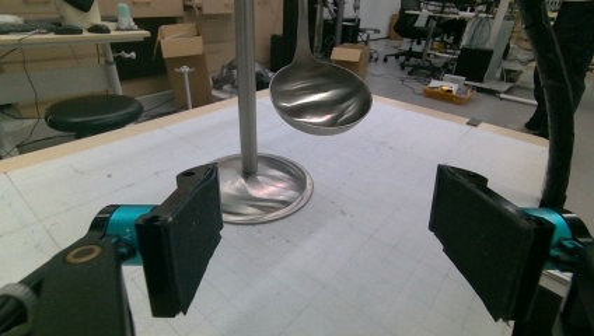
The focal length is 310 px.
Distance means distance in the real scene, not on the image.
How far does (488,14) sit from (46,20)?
3.821 meters

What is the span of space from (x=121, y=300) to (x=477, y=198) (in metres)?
0.082

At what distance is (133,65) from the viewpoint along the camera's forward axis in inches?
87.86

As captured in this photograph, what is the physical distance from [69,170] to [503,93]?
3.403 metres

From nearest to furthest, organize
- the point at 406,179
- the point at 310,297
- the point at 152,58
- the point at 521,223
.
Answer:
the point at 521,223 < the point at 310,297 < the point at 406,179 < the point at 152,58

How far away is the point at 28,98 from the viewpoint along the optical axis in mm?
1629

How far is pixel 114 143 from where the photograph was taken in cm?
44.5

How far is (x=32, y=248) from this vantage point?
0.265 meters

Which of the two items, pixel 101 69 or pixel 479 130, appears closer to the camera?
pixel 479 130

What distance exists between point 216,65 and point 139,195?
278.8cm

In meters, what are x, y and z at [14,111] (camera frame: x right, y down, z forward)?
(-1.705, -0.342, 1.822)

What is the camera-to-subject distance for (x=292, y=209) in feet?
1.067

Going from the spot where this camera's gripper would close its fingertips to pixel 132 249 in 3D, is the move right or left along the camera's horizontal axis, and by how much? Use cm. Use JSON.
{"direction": "left", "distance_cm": 4.9}

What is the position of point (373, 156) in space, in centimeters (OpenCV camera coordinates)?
(11.1, -1.7, 44.5)

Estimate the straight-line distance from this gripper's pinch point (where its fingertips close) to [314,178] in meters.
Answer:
0.272

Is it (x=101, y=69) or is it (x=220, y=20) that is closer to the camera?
(x=101, y=69)

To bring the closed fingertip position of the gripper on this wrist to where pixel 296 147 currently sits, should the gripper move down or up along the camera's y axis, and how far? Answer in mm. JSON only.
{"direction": "up", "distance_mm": 38}

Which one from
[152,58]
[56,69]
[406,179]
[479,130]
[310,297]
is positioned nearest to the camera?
[310,297]

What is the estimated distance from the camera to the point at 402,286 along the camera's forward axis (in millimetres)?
248

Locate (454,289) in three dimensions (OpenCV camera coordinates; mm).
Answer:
(129, 99, 247)

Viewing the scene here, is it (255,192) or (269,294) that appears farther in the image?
(255,192)

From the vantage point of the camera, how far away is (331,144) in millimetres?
470

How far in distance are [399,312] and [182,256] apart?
206 millimetres

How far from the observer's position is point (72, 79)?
5.601 feet

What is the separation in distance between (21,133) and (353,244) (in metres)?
2.201

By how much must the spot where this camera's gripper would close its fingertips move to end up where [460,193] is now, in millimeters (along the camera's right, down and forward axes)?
(37, 0, -27)

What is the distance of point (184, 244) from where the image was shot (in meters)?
0.073
